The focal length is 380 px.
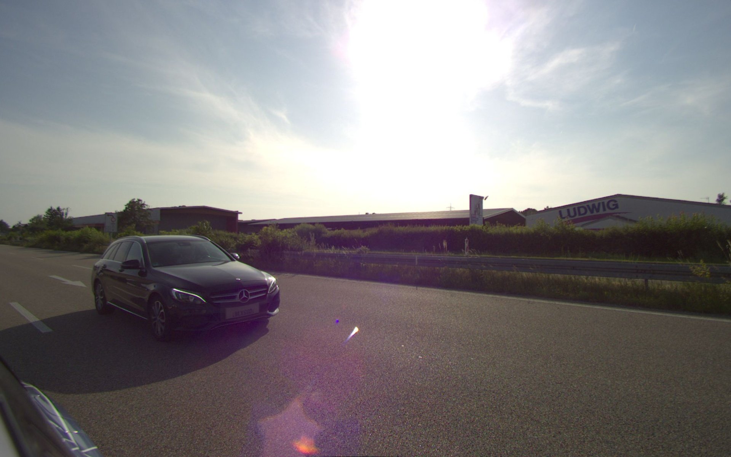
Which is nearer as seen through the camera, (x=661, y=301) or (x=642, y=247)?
(x=661, y=301)

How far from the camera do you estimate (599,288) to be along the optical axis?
8.38 meters

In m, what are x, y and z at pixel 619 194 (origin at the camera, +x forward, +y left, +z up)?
(43.56, -29.73, 3.62)

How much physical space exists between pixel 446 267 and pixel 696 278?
17.6 feet

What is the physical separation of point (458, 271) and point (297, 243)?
737 cm

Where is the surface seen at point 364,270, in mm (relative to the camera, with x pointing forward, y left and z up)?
(12369, -166, -1379)

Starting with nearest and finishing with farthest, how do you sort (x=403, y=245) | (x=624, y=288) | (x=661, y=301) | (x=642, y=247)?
(x=661, y=301) < (x=624, y=288) < (x=642, y=247) < (x=403, y=245)

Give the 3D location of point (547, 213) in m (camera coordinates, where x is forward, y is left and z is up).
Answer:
(48.63, -24.01, 1.69)

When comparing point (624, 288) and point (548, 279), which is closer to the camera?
point (624, 288)

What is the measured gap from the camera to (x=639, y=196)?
139 ft

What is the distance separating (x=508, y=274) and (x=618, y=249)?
2156cm

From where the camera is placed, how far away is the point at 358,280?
458 inches

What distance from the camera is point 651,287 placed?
7865 millimetres

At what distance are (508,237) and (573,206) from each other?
815 inches

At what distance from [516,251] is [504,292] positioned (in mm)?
24149

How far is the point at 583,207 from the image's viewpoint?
46.0 meters

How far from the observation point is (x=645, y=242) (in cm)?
2506

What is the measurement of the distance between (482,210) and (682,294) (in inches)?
1578

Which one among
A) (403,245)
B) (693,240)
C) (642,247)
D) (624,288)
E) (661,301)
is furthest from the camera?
(403,245)

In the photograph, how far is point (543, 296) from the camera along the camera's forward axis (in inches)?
328

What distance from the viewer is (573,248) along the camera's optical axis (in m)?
28.4

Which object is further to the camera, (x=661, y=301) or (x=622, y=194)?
(x=622, y=194)

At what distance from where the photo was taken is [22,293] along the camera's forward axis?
10.1 metres
